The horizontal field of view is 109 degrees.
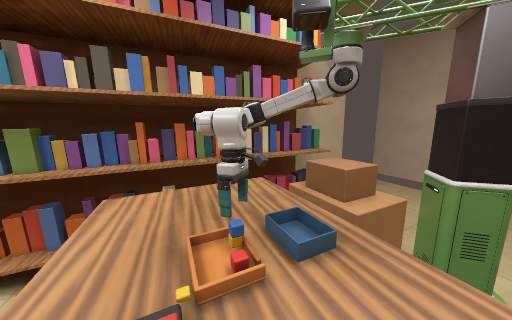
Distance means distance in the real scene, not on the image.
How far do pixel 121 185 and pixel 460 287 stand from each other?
2.528 m

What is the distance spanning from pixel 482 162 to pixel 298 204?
59.8 cm

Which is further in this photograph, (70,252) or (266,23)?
(266,23)

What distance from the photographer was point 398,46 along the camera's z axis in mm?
3746

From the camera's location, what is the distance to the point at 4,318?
1.142ft

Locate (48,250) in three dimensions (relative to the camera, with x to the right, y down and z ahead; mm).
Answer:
(-1602, 699, 1430)

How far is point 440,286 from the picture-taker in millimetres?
398

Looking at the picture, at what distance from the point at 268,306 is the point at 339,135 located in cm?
371.2

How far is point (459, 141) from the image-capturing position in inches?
22.93

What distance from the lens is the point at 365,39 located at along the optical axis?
0.714 meters

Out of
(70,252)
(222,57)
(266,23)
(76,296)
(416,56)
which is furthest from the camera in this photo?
(416,56)

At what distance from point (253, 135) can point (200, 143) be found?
59.9 centimetres

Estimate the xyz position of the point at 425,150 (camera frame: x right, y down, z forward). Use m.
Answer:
(3.205, -0.180, 3.503)

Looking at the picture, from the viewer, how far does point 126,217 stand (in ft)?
2.420

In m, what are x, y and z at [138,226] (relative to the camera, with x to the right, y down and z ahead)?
(-0.423, 0.240, 0.668)

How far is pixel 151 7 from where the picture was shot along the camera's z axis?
5.017 feet

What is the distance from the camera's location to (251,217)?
28.26 inches

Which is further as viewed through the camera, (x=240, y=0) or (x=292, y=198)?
(x=240, y=0)

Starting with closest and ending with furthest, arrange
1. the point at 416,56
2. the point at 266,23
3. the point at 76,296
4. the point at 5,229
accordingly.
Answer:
the point at 76,296
the point at 5,229
the point at 266,23
the point at 416,56

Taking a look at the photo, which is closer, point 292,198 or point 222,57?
point 292,198

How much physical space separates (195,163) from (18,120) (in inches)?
63.42

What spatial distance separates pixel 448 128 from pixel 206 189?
3.504 ft

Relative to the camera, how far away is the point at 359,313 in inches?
13.56
